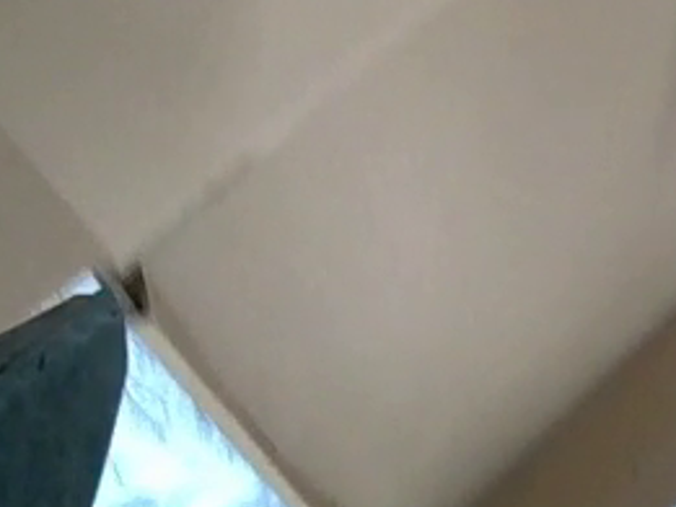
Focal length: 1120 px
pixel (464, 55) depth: 33.5 centimetres
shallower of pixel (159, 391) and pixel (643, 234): pixel (159, 391)
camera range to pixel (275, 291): 33.5 centimetres
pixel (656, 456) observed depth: 37.9 centimetres
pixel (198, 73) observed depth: 24.3 centimetres
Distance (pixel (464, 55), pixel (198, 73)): 11.7 centimetres
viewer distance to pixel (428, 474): 38.5 centimetres
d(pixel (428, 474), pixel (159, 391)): 10.6 centimetres
